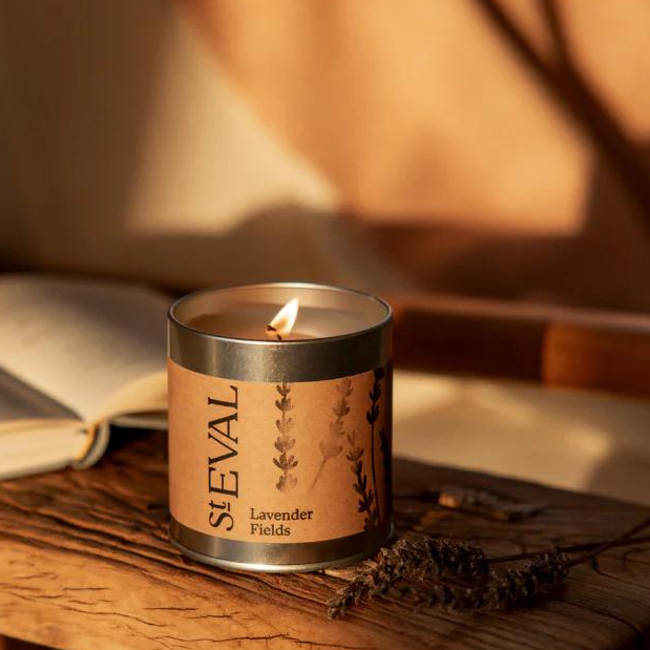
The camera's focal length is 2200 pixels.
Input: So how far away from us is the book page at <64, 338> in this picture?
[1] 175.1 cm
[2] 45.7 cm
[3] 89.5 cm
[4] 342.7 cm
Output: [3]
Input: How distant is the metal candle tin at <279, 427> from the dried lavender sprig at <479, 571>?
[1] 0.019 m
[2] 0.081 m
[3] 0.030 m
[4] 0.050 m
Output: [2]
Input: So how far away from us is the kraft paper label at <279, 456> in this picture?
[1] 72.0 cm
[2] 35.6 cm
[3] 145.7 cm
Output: [1]
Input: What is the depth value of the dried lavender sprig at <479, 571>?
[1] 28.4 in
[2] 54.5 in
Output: [1]
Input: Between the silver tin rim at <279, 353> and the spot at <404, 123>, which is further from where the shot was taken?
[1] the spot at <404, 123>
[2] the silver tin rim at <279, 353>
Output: [1]
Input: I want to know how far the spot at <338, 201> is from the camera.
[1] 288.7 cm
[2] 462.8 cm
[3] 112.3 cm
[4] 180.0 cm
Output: [3]
